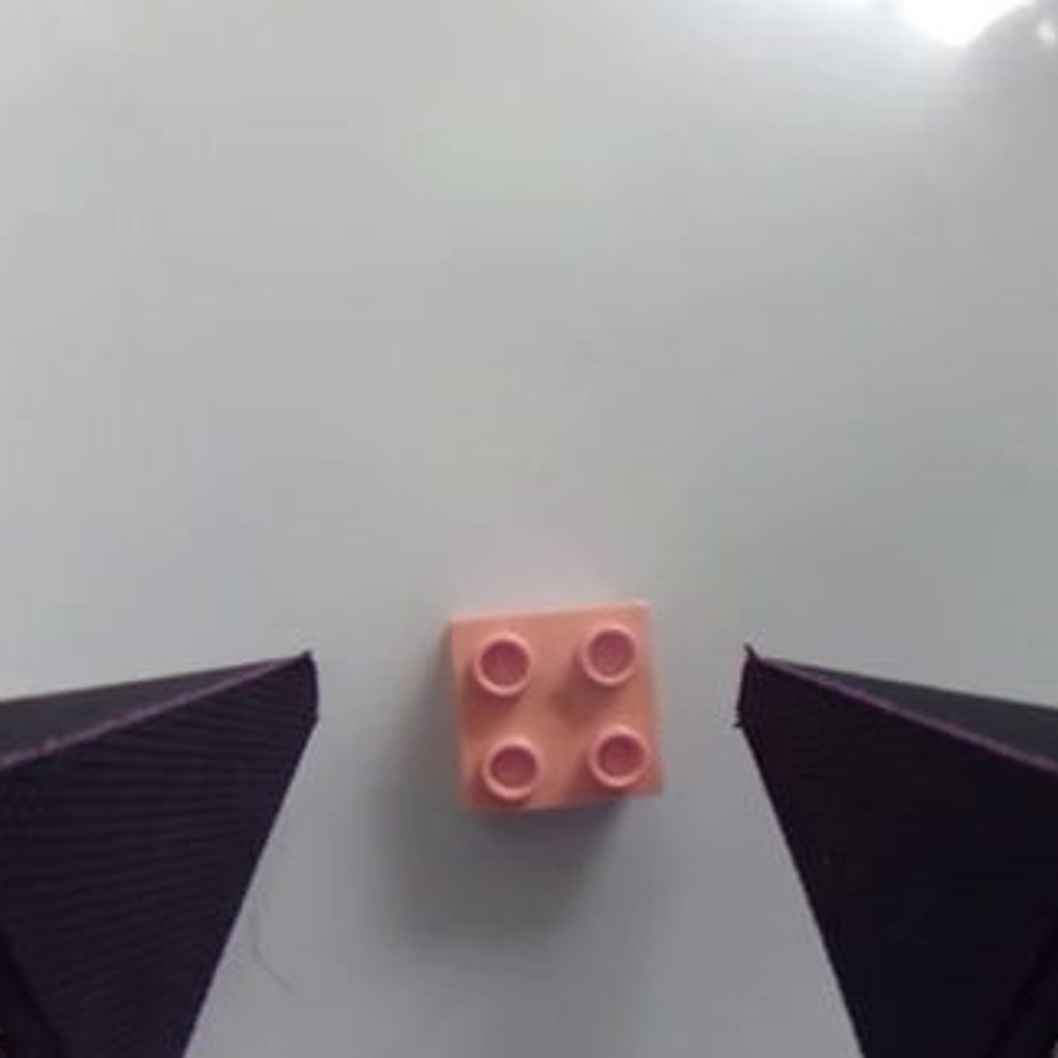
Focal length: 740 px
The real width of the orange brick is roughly 1.2 inches.
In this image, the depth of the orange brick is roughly 4.2 inches.
